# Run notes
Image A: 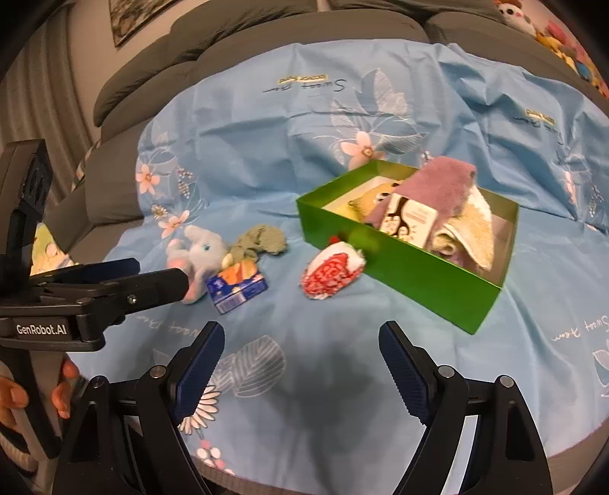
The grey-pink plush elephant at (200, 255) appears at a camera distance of 30.5 cm.
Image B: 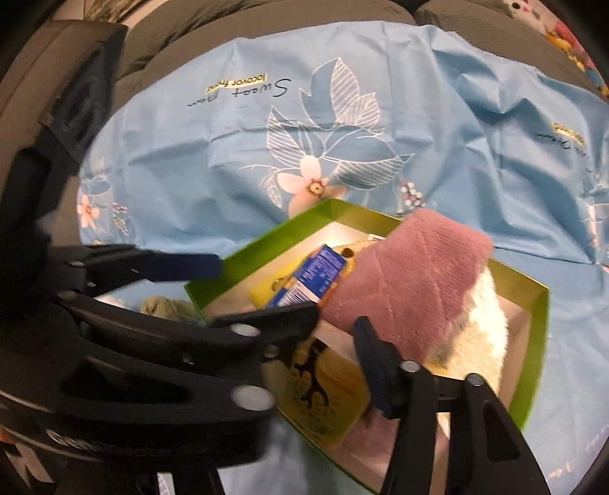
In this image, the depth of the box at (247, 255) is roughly 23.2 cm.
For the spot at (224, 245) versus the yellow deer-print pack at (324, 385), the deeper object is the spot at (224, 245).
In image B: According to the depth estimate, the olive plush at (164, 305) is 21.3 cm from the camera.
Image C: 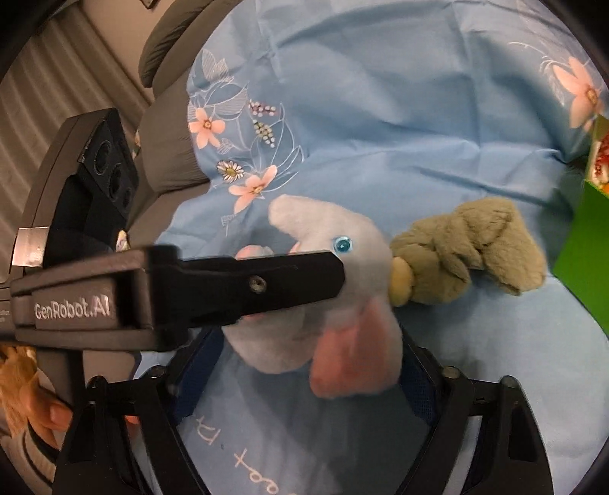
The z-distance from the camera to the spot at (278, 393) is 13.1 cm.
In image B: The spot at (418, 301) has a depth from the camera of 12.2 cm.
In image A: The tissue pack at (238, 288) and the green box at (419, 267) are 20.4 cm apart.
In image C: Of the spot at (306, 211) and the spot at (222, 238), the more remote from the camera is the spot at (222, 238).
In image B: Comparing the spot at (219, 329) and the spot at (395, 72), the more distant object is the spot at (395, 72).
